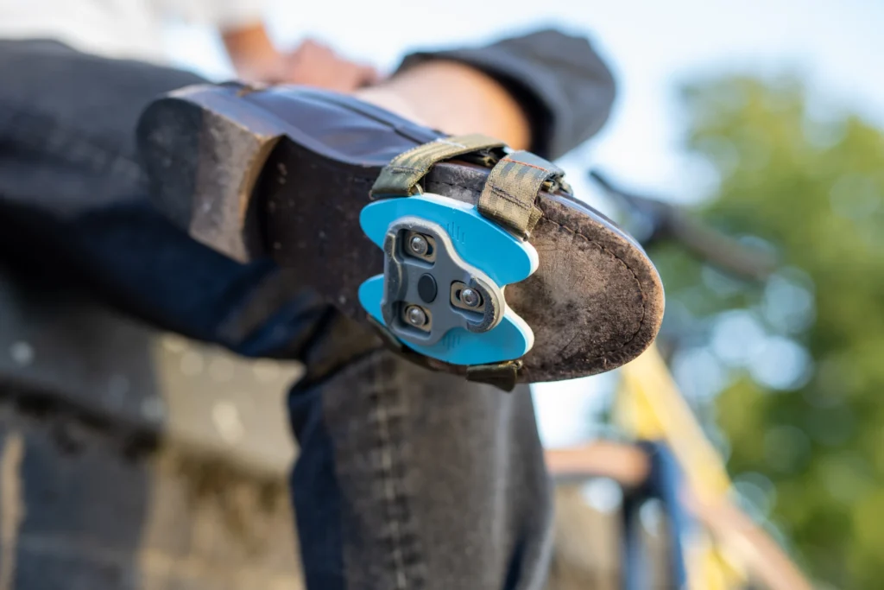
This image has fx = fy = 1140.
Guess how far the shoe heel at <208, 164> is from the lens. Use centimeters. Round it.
~60 cm
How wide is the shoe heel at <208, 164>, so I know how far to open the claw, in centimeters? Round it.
~7 cm
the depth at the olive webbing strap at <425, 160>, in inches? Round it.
~21 in
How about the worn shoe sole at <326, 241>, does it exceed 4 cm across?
Yes
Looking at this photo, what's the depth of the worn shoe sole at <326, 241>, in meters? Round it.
~0.59 m
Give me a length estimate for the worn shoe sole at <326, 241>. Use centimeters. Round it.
~28 cm
